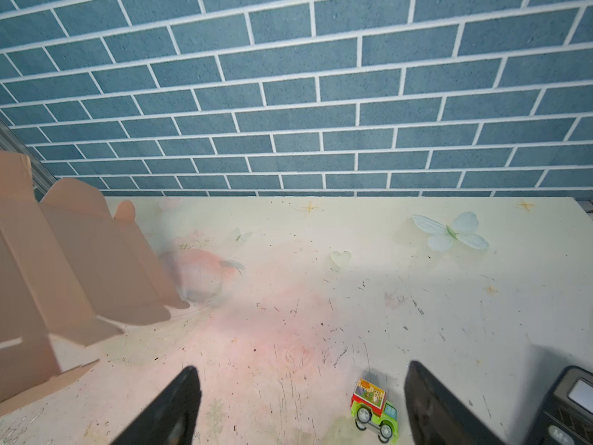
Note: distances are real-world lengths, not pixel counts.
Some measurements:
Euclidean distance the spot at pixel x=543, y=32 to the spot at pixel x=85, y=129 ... 794 mm
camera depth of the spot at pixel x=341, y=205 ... 501 mm
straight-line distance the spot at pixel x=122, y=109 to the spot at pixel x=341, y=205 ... 462 mm
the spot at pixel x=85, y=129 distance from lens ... 549 mm
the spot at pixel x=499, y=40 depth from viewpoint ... 329 mm
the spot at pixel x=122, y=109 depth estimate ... 499 mm
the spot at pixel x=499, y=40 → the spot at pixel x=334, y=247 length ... 340 mm
